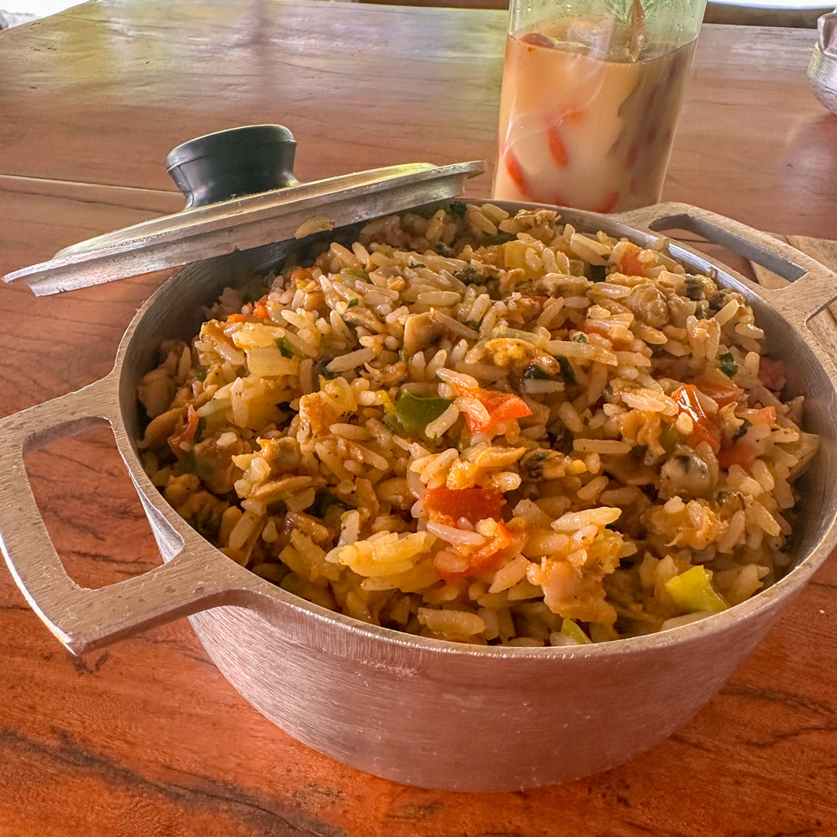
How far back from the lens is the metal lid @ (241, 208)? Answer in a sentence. The camera is separated from the metal lid @ (241, 208) by 12.2 inches.
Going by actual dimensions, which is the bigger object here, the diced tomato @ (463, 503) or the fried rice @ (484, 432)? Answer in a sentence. Judging true size, the larger of the diced tomato @ (463, 503) and the fried rice @ (484, 432) is the fried rice.
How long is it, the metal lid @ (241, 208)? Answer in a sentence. The actual length of the metal lid @ (241, 208) is close to 5.4 inches.
